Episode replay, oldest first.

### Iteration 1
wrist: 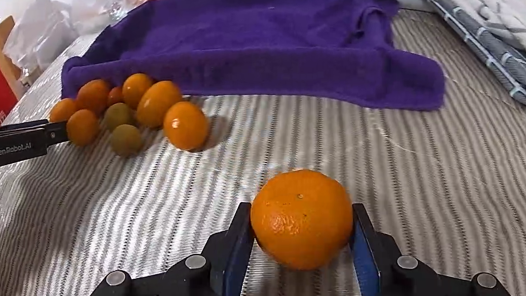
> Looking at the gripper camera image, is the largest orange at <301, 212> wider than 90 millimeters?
Nope

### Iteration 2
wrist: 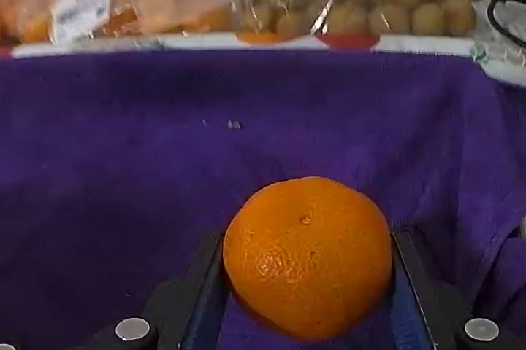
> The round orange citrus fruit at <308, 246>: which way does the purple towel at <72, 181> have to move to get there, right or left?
right
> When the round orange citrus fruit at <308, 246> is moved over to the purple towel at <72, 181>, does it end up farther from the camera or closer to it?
farther
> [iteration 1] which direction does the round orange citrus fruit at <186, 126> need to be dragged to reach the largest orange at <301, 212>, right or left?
right
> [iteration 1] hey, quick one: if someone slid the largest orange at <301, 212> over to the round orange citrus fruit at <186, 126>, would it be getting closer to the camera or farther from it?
farther
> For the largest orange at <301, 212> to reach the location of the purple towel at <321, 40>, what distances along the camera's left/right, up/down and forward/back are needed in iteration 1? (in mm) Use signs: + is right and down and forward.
[20, -127, 161]
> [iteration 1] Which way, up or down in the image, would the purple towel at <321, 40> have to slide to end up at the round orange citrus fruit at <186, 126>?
down
